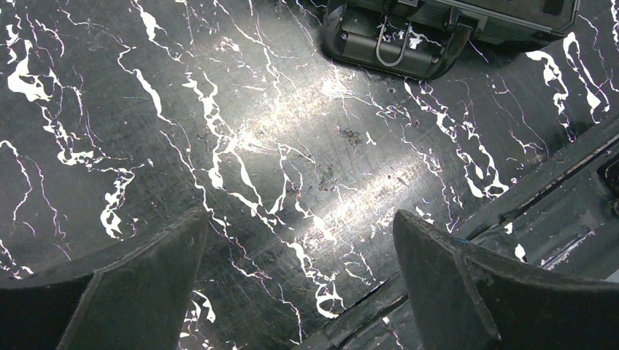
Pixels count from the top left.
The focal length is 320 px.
what depth is the spot at pixel 102,183 at
I'd say 29.6 cm.

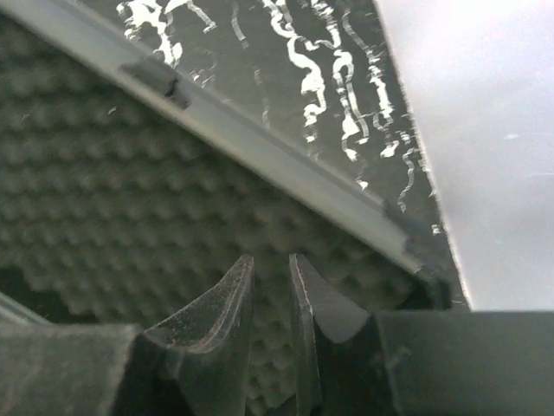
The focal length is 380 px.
what depth is the spot at pixel 445,24 at
I'd say 33.6 cm.

